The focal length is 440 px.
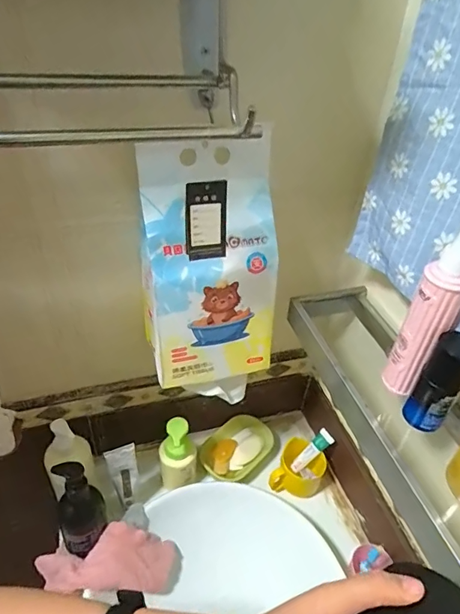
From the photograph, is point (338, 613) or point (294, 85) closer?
point (338, 613)

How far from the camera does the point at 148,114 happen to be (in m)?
0.477

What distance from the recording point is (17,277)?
1.838 feet

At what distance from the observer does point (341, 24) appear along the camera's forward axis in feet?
1.848

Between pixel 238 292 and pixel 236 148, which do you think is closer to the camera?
pixel 236 148

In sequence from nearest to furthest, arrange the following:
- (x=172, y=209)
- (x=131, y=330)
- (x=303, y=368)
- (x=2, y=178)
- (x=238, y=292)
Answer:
(x=2, y=178)
(x=172, y=209)
(x=238, y=292)
(x=131, y=330)
(x=303, y=368)

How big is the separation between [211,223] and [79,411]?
1.515 feet

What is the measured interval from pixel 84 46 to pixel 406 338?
1.424ft

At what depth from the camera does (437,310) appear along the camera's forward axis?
42.2cm

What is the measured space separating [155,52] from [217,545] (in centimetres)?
77.9

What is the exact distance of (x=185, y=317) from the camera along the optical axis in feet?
1.791

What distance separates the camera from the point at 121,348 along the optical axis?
0.703 m

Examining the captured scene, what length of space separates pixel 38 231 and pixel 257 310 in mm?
287

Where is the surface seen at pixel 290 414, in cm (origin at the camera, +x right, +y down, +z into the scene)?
(13.1, 23.3, 95.1)

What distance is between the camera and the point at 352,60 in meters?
0.622

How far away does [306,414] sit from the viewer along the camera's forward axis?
946 mm

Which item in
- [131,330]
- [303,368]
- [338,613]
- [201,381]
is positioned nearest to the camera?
[338,613]

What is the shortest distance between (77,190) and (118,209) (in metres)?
0.065

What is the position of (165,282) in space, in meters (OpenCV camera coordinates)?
(-0.075, -0.029, 0.506)

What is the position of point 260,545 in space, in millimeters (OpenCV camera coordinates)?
(53, 417, 765)

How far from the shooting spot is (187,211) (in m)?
0.424

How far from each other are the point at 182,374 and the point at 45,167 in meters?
0.314

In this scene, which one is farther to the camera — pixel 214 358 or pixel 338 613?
pixel 214 358
